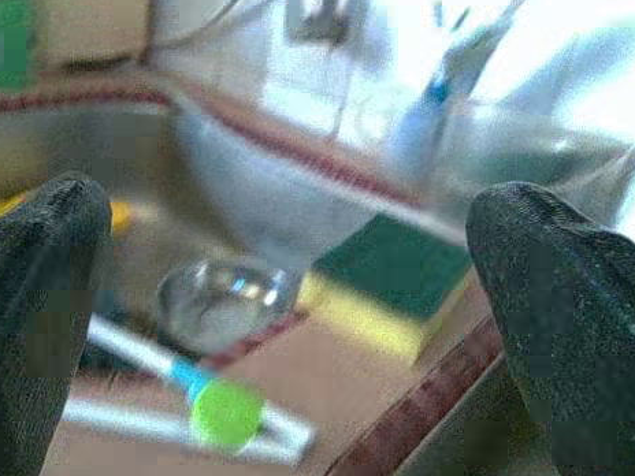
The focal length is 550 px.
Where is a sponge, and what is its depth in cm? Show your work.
Pixel: (383, 289)
Edge pixels: (325, 254), (448, 311)
Size in the image = √((448 − 325)² + (311 − 254)²) = 136 px
Real size ≈ 6.8 cm
Depth = focal length × real size ÷ size in the image = 550 × 6.8 ÷ 136 = 27.5 cm
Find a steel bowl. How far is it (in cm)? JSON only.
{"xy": [215, 302], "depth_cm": 53.5}
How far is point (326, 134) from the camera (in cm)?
58.8
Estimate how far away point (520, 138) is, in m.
0.350
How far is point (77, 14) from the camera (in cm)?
63.6
